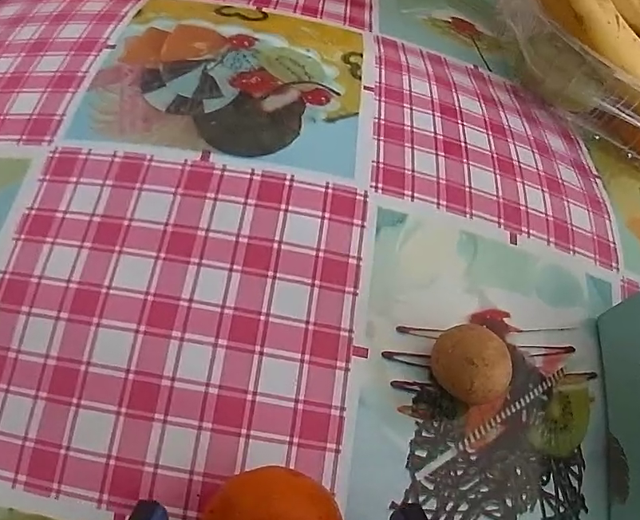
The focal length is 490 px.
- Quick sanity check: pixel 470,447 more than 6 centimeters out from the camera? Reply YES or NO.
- YES
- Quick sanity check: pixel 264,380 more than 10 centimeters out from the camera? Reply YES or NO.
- YES
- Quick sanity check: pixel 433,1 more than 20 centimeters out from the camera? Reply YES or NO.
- YES
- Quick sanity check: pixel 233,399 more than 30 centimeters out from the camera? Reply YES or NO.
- NO
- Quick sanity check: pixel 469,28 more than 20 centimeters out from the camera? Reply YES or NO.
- YES
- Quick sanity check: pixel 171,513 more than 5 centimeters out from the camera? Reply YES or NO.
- YES
